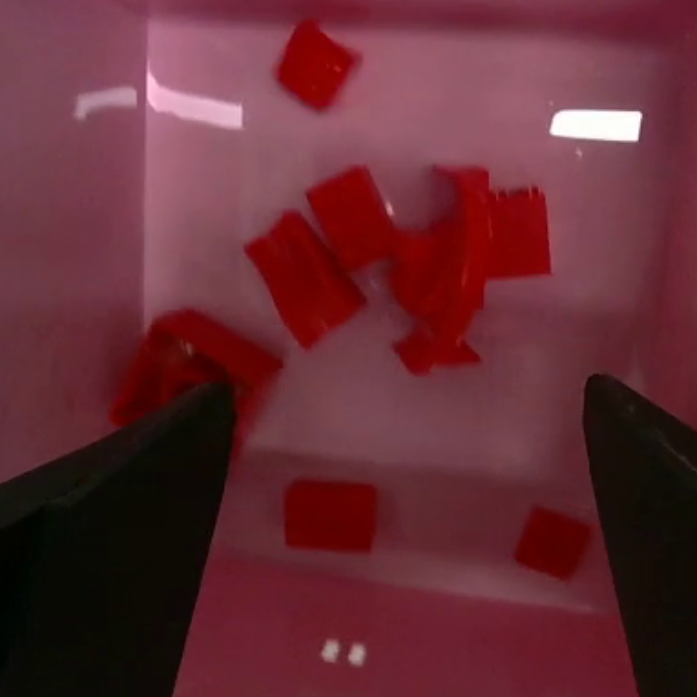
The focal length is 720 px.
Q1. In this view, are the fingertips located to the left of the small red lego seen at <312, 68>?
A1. no

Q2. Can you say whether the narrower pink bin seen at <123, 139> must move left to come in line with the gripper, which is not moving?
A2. no

